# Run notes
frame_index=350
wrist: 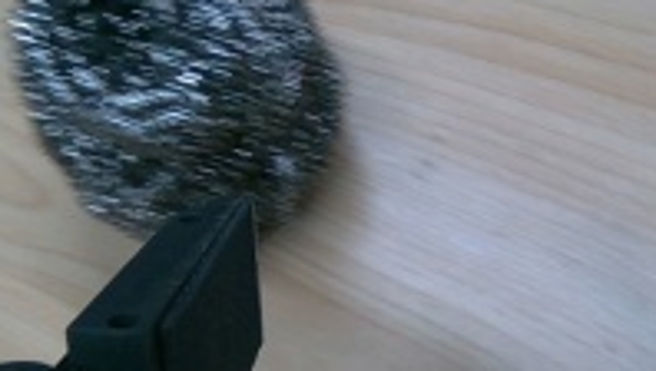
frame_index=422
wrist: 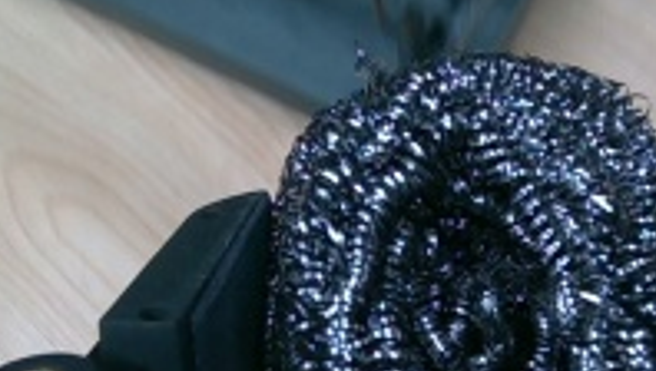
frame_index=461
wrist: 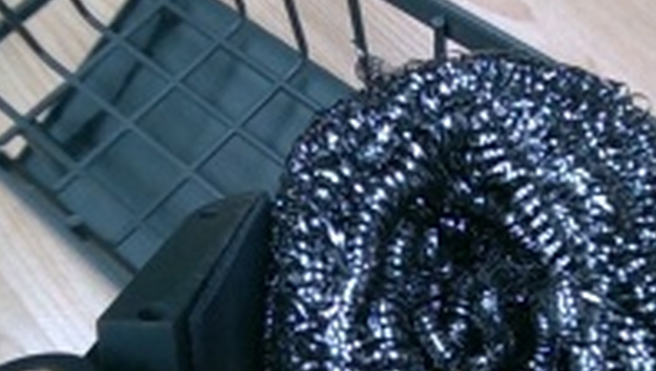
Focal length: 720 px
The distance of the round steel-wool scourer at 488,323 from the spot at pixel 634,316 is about 1.7 centimetres.
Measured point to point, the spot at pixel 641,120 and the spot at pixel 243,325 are 5.5 centimetres apart.
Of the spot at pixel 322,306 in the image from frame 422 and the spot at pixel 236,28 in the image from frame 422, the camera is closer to the spot at pixel 322,306 in the image from frame 422.
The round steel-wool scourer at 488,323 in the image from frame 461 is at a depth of 8.5 centimetres.
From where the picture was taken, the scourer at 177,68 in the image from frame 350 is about 12.4 centimetres away.
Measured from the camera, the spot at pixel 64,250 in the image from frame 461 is 26.5 centimetres away.
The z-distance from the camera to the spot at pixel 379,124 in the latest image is 9.0 centimetres.
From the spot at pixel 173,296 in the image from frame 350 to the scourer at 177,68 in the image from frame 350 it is 6.0 centimetres.
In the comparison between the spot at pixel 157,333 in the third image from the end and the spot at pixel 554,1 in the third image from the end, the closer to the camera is the spot at pixel 157,333 in the third image from the end.
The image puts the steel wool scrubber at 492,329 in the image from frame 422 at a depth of 8.2 centimetres.
